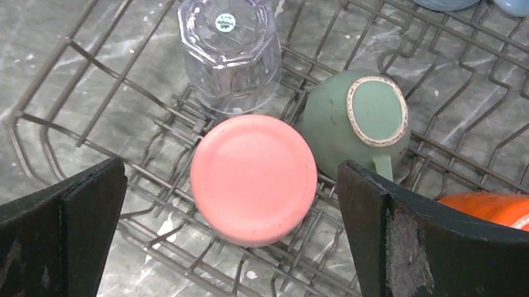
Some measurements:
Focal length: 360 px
Operator: If the robot picked up the mint-green cup and carried it over to the orange mug, would it move up or down in the image?
Robot: Down
Operator: With the mint-green cup as the goal, is the required motion of the orange mug to the left or to the right in the image?
Robot: Left
Operator: Does the gripper undershoot the mint-green cup with its fingertips when it advances 4 centimetres in its pointing direction?
Robot: Yes
